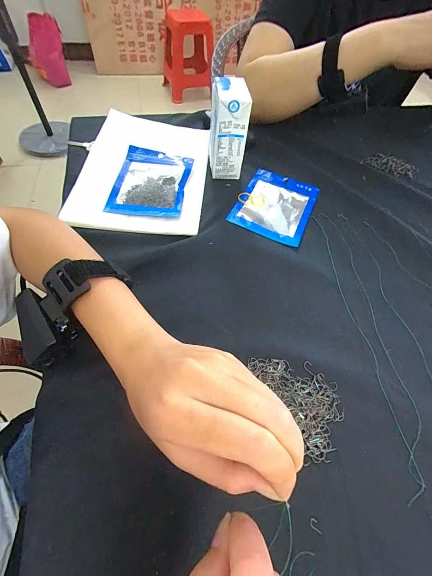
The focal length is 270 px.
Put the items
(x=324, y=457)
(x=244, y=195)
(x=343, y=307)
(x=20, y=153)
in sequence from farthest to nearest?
(x=20, y=153) > (x=244, y=195) > (x=343, y=307) > (x=324, y=457)

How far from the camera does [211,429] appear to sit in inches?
4.47

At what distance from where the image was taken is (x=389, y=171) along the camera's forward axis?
1.419 ft

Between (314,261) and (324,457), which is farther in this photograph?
(314,261)

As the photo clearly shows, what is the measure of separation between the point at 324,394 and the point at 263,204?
25.6cm

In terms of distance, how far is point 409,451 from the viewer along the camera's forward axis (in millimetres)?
223

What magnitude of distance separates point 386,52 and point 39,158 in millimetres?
1974

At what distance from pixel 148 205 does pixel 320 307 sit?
245 millimetres

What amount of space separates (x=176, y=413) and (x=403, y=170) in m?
0.523

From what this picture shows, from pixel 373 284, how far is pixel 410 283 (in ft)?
0.150

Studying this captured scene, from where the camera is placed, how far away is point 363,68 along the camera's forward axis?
345 millimetres

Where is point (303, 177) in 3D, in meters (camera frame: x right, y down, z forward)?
(0.147, -0.185, 0.444)

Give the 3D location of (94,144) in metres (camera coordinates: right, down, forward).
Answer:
(-0.197, -0.233, 0.433)

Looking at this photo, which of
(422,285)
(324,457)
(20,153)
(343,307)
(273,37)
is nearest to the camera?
(324,457)

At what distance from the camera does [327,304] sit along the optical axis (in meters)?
0.289

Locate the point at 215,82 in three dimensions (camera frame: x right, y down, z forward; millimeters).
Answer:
(0, -255, 330)

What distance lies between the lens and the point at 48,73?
6.731 ft

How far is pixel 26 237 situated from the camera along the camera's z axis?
250 mm

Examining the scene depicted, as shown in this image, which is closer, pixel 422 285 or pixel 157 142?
pixel 422 285

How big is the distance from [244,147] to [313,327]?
258 millimetres

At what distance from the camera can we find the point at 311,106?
0.424m

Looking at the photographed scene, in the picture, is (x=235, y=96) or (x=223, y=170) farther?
(x=223, y=170)

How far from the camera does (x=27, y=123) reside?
1.806m
